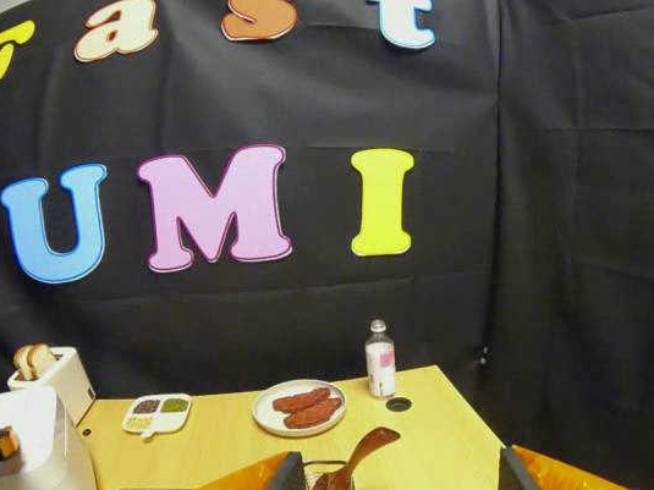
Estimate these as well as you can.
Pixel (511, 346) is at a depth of 1019 millimeters.
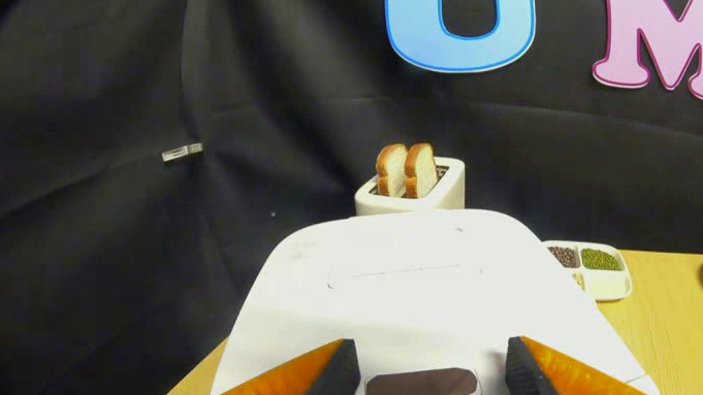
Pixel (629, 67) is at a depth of 378 millimeters.
